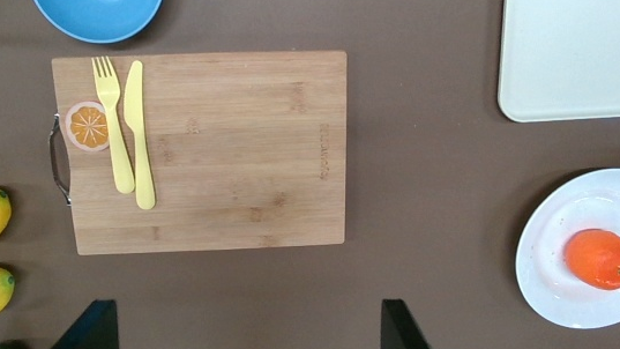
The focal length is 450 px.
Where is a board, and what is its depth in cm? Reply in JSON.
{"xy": [204, 153], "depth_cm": 52.7}
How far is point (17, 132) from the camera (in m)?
0.521
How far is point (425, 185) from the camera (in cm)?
56.5
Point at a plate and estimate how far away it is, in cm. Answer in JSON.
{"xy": [543, 258], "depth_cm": 59.1}
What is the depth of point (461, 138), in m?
0.555
